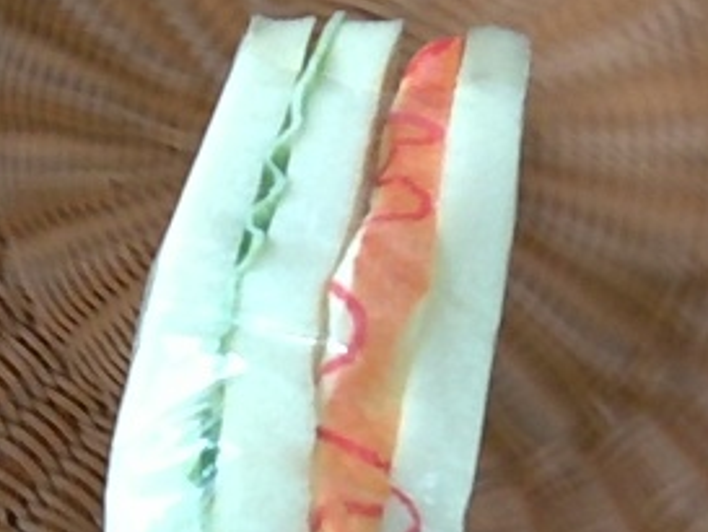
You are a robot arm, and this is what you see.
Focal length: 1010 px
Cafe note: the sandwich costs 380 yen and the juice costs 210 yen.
[request] How far is it from the point at 628,42 over to the sandwich seen at 309,432?
[reply] About 0.174 m.
[request] depth from camera for the point at 188,110
[reply] About 0.285 m.
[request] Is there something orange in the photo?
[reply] Yes, there is.
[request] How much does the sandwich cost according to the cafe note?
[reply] 380 yen
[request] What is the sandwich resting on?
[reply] The sandwich is on a brown woven surface.
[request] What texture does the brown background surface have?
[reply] It has a woven, wicker-like texture.
